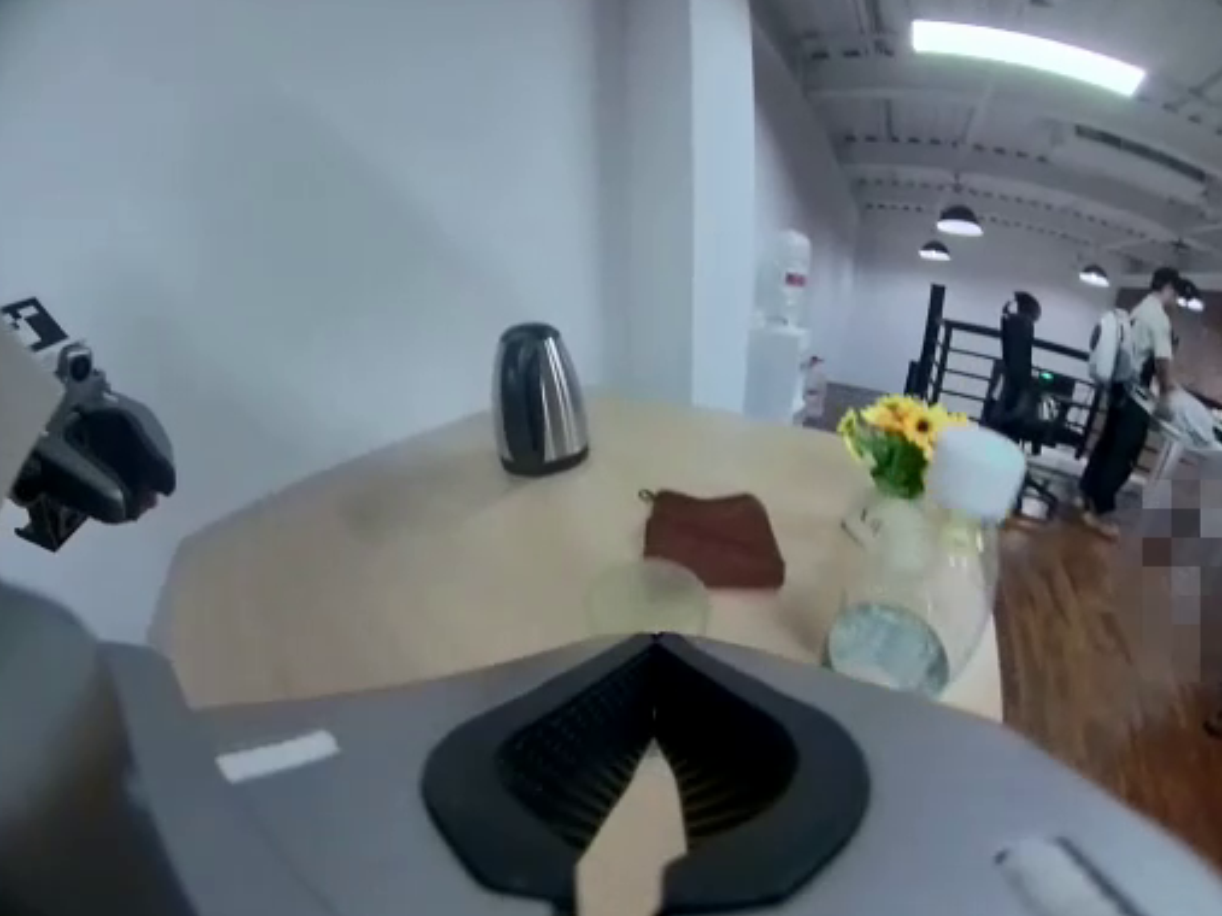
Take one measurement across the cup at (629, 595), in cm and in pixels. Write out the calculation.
Physical span ≈ 8.2 cm
Endpoints: (584, 597), (709, 594)
Span in the image = √((709 − 584)² + (597 − 594)²) = 125 px
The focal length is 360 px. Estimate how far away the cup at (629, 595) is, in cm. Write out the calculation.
Depth = focal length × physical span / span in the image = 360 × 8.2 / 125 = 23.6 cm
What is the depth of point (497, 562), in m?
0.38
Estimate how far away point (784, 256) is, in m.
1.55
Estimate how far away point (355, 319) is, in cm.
56.0
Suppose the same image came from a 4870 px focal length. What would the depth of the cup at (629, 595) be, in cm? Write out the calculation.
Depth = focal length × physical span / span in the image = 4870 × 8.2 / 125 = 319.5 cm
